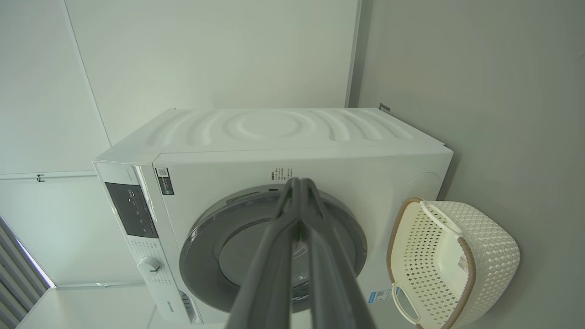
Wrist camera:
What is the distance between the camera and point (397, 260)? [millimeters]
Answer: approximately 534 millimeters
